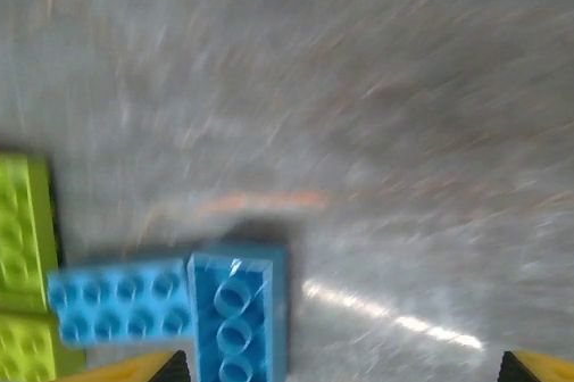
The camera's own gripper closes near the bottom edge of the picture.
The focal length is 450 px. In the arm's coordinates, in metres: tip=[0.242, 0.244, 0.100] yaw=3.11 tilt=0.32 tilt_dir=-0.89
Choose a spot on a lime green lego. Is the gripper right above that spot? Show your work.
Lime green lego: at (11, 199)
Going straight down, the gripper lands at: (387, 249)
Offset right in the picture ≈ -0.160 m
Offset up in the picture ≈ 0.017 m
Picture right, in the arm's axes = (cos(yaw), sin(yaw)) = (cos(3.11), sin(3.11)) = (-1.000, 0.032)
Picture up, in the arm's axes = (-sin(yaw), cos(yaw)) = (-0.032, -1.000)
Move = offset right × picture right + offset up × picture up = -0.160 × (-1.000, 0.032) + 0.017 × (-0.032, -1.000) = (0.159, -0.022) m
Goal = tip + move = (0.242, 0.244) + (0.159, -0.022) = (0.401, 0.222) m
Distance to move = √(0.159² + (-0.022)²) = 0.161 m
Lined up (within 0.02 m)? 0.161 ≥ 0.02, so no
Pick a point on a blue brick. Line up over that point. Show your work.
Blue brick: at (236, 281)
Going straight down, the gripper lands at: (387, 249)
Offset right in the picture ≈ -0.054 m
Offset up in the picture ≈ -0.009 m
Picture right, in the arm's axes = (cos(yaw), sin(yaw)) = (cos(3.11), sin(3.11)) = (-1.000, 0.032)
Picture up, in the arm's axes = (-sin(yaw), cos(yaw)) = (-0.032, -1.000)
Move = offset right × picture right + offset up × picture up = -0.054 × (-1.000, 0.032) + (-0.009) × (-0.032, -1.000) = (0.054, 0.007) m
Goal = tip + move = (0.242, 0.244) + (0.054, 0.007) = (0.296, 0.251) m
Distance to move = √(0.054² + 0.007²) = 0.054 m
Lined up already (within 0.02 m)? 0.054 ≥ 0.02, so no
